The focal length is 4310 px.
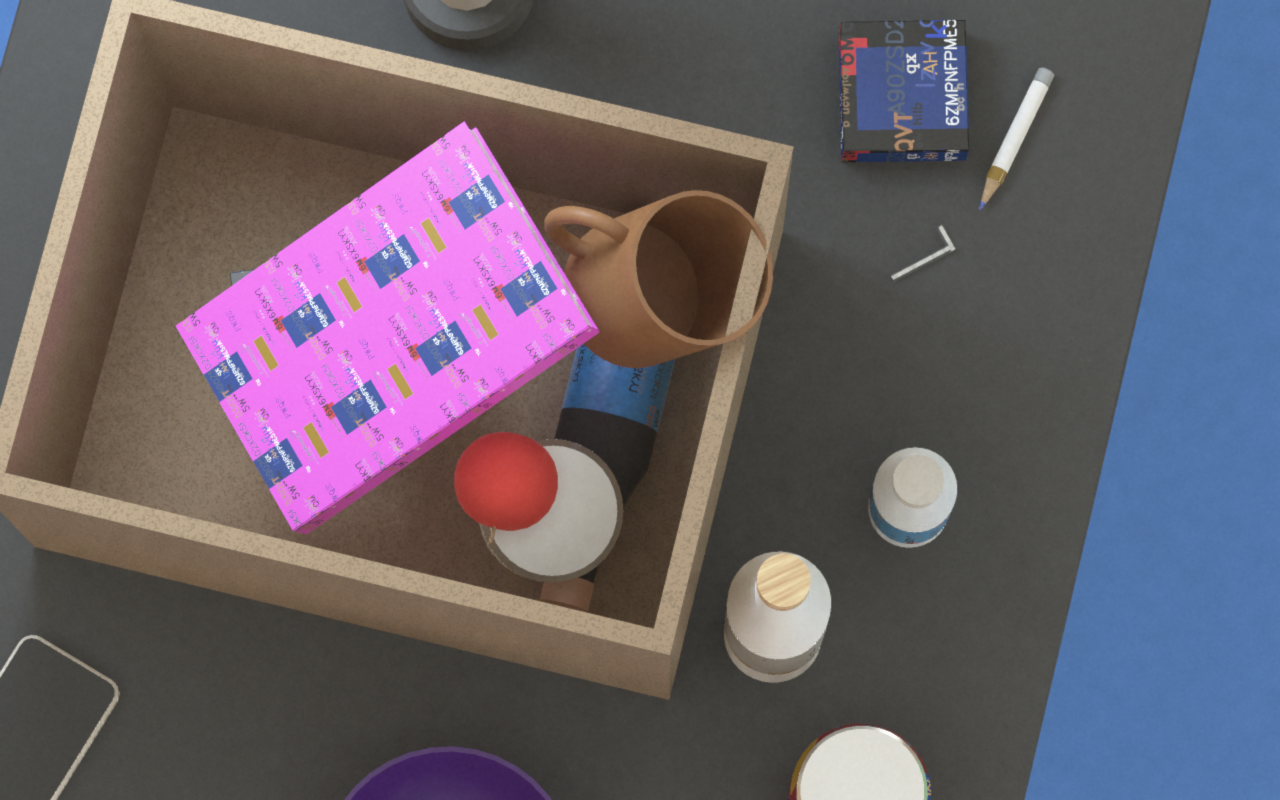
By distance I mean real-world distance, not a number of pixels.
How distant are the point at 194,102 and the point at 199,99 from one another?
1.2cm

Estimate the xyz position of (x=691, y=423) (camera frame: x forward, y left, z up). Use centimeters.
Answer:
(264.7, -3.2, -1.4)

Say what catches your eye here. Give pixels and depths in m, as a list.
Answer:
- book [386,328]: 2.462 m
- hex key [928,258]: 2.664 m

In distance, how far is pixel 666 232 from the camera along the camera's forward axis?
2520mm

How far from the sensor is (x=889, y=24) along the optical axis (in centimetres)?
266.4

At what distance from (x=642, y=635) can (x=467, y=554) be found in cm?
25.5

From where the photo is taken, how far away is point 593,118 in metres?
2.46

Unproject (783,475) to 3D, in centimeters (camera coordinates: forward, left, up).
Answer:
(264.4, -8.8, -4.6)

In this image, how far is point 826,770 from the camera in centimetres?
251.3

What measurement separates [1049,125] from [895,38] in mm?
112

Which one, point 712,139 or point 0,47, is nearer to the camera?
point 712,139

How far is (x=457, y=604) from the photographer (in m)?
2.41

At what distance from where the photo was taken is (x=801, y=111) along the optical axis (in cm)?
268.6

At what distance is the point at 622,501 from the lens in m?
2.56

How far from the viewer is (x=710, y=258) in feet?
8.21

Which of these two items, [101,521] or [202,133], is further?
[202,133]

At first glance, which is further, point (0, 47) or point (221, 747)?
point (0, 47)
